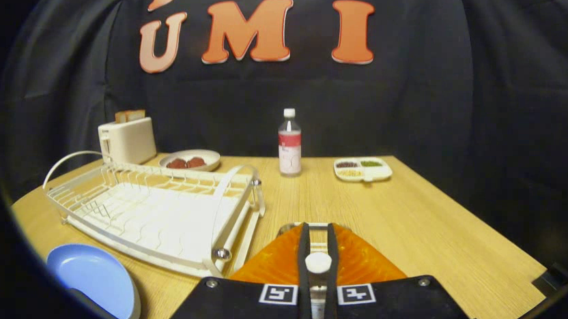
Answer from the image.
Query: Roughly how far is the wooden worktop near [420, 225] from the ribbed orange basket near [351, 262] in the actual scene? Answer in millimeters. Tell me briefly.
Result: ~300 mm
Query: The ribbed orange basket near [351, 262] or the wooden worktop near [420, 225]: which one is nearer the camera? Tell me briefly.
Result: The ribbed orange basket.
Query: What's the depth to the spot at pixel [364, 63]? Answer in millimeters. Tell me briefly.
Result: 671 mm or so.
Query: Camera distance of the spot at pixel [401, 226]? Answer in millimeters. Tell me briefly.
Result: Roughly 323 mm from the viewpoint.
Query: For this image, is the spot at pixel [440, 183] less than 1000 mm away from the camera? Write 1 for yes and 0 for no.
Result: 1
Query: Along the viewing direction, how far away is the spot at pixel [442, 275]? Answer in millimeters. Tell me briefly.
Result: Maybe 192 mm.
Query: Does the spot at pixel [300, 205] appear deeper in the image than the spot at pixel [384, 145]? Write 1 for yes and 0 for no.
Result: 0
